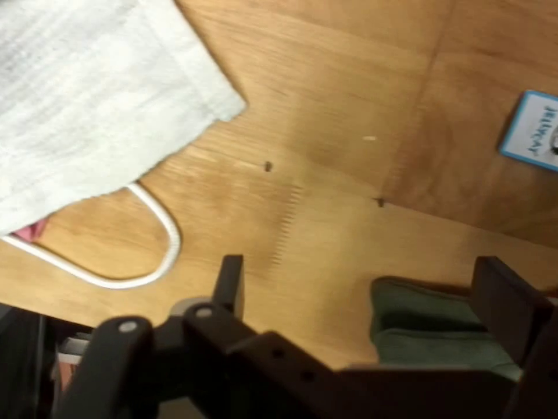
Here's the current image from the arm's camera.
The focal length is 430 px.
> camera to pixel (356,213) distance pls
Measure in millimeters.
245
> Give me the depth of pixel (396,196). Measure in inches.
9.4
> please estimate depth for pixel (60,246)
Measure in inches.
10.8
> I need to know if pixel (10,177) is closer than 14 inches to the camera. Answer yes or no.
Yes
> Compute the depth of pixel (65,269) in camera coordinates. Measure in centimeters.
27.7
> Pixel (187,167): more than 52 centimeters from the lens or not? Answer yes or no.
No
